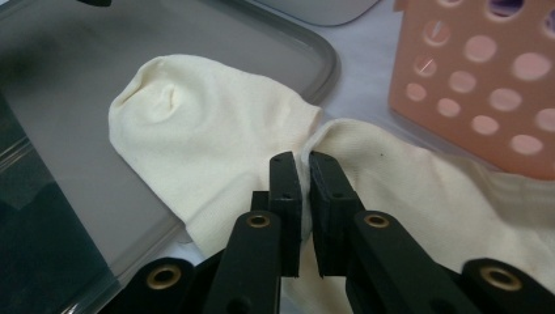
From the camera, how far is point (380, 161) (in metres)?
0.09

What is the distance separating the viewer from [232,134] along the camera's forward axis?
4.77 inches

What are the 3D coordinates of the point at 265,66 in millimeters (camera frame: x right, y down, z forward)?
(-7, -57, 180)

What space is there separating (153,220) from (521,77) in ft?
0.51

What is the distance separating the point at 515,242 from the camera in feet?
0.29

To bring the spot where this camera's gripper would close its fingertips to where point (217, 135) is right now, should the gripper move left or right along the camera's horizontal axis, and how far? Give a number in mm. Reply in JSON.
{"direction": "left", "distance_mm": 34}

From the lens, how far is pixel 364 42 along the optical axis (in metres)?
0.18

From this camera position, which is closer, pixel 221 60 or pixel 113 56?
pixel 221 60

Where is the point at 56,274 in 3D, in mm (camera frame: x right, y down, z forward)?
(-100, 54, 129)

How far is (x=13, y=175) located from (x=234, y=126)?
0.14 m

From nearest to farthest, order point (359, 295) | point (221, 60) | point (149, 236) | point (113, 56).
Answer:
point (359, 295) < point (149, 236) < point (221, 60) < point (113, 56)

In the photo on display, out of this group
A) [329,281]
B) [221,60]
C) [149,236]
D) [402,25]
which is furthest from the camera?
[221,60]

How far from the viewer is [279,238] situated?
0.206ft

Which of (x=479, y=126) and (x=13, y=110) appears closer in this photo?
(x=479, y=126)

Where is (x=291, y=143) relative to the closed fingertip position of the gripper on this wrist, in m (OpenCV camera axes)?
(-0.003, -0.012, 0.004)

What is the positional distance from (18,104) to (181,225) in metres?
0.17

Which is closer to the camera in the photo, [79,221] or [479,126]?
[479,126]

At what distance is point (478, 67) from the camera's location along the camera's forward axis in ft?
0.32

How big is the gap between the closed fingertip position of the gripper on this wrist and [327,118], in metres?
0.05

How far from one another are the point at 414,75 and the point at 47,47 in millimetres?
271

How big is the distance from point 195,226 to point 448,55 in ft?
0.35

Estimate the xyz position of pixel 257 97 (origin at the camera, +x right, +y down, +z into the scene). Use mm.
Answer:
(-9, -28, 133)

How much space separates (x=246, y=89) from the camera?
0.14m

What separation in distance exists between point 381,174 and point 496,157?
5.7cm

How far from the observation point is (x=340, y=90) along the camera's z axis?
0.530 ft

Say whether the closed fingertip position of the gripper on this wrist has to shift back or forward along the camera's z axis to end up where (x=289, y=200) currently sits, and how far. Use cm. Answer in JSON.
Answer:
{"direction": "back", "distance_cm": 3.9}

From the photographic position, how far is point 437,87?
4.55 inches
